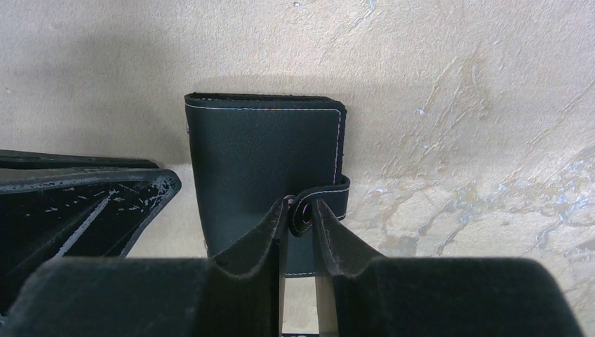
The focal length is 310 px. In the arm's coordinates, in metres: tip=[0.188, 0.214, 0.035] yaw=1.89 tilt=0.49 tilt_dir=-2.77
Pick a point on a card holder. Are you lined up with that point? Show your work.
Card holder: at (262, 161)
Where the gripper would land: (300, 201)
Gap right in the image: about -0.018 m
Gap up in the image: about 0.020 m
Image right, in the arm's axes = (cos(yaw), sin(yaw)) = (cos(1.89), sin(1.89)) = (-0.314, 0.949)
Image up, in the arm's axes = (-sin(yaw), cos(yaw)) = (-0.949, -0.314)
Move = gap right * image right + gap up * image up = -0.018 * (-0.314, 0.949) + 0.020 * (-0.949, -0.314) = (-0.013, -0.023) m
New position = tip + move = (0.188, 0.214) + (-0.013, -0.023) = (0.175, 0.191) m
Length of the move = sqrt((-0.013)^2 + (-0.023)^2) = 0.026 m
Lined up (within 0.02 m)? 0.026 >= 0.02, so no
